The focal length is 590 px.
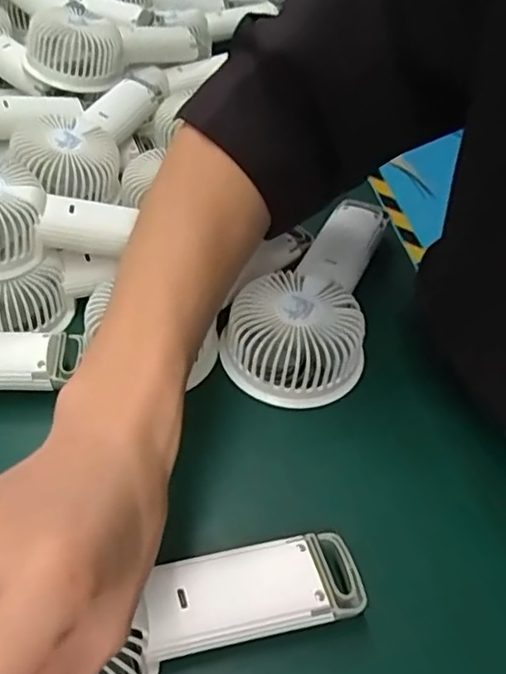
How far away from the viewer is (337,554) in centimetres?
29.9

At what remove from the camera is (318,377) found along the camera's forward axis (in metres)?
0.37

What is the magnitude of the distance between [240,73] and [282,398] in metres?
0.18

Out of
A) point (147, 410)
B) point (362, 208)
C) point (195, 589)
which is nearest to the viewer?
point (147, 410)

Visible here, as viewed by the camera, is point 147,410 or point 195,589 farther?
point 195,589

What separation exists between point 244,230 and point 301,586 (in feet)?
0.60

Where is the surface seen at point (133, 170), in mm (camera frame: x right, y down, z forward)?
(-99, -130, 456)

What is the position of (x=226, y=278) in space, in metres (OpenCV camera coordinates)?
(-0.018, -0.030, 0.311)

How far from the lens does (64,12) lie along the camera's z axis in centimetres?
50.8

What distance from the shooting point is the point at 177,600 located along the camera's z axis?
0.857 feet

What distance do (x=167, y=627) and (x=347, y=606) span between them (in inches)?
3.37

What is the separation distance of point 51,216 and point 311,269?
0.17 metres

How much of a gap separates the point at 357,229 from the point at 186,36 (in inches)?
11.08

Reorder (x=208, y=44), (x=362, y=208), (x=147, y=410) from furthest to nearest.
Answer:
(x=208, y=44) > (x=362, y=208) > (x=147, y=410)

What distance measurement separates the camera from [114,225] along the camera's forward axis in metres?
0.39

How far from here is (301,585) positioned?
0.28 metres

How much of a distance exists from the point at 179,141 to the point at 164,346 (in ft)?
0.47

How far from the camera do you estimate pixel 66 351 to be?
365 mm

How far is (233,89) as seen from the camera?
1.062 feet

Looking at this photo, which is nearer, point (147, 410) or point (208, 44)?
point (147, 410)

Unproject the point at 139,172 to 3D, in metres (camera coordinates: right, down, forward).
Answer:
(-0.094, -0.128, 0.457)

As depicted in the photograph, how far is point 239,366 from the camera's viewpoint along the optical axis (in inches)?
14.76
